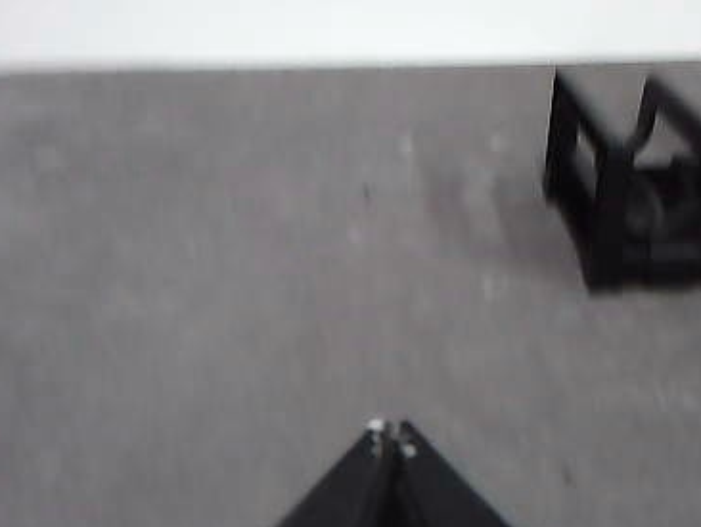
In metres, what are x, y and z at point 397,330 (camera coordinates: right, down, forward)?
(0.021, 0.031, 0.394)

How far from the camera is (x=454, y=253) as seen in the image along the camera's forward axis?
0.454 metres

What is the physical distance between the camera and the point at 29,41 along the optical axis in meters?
0.743

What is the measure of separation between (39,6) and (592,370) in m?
0.572

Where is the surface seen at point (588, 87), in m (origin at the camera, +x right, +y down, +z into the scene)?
(0.192, -0.142, 0.695)

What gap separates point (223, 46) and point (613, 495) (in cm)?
55.6

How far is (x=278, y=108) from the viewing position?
2.146 ft

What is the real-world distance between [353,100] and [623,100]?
0.208 meters

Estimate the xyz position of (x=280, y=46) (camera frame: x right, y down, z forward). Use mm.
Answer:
(-59, -185, 748)

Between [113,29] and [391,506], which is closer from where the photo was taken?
[391,506]

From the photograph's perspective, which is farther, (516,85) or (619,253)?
(516,85)

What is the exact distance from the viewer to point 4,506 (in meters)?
0.308

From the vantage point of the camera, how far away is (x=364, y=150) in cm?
58.0

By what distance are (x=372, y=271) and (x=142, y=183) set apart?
177 millimetres

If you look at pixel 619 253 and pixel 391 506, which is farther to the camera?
pixel 619 253

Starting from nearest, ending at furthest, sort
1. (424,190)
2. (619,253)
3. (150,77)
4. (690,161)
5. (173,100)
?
(619,253) < (690,161) < (424,190) < (173,100) < (150,77)

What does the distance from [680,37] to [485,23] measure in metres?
0.173

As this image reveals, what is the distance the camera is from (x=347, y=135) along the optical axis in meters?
0.602

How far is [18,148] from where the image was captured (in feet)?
1.941

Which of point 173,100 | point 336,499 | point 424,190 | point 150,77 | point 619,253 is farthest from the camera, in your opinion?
point 150,77

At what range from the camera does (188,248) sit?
1.527 feet

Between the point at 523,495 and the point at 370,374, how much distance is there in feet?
0.291

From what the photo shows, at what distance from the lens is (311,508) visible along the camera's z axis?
10.2cm
